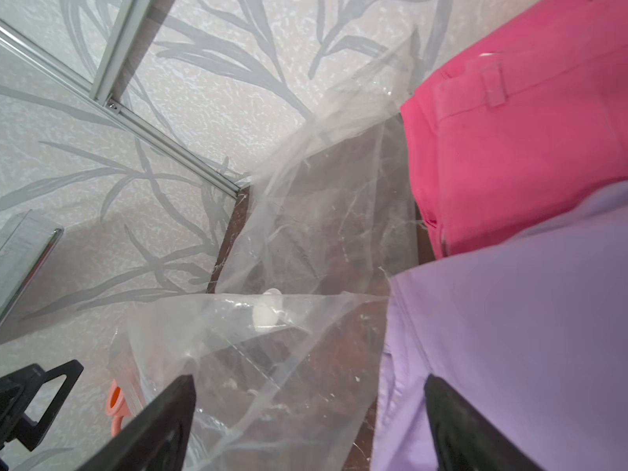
Compute the depth of the spot at (x=428, y=451) in camera coordinates. Answer in a sentence.
It's roughly 17.1 cm from the lens.

At what distance from the camera does the spot at (x=606, y=240) appear? Answer in a sentence.
I'd say 14.1 cm.

How far into the scene is the spot at (x=523, y=433), counting from the camera? Answer in a sentence.
The depth is 13.2 cm.

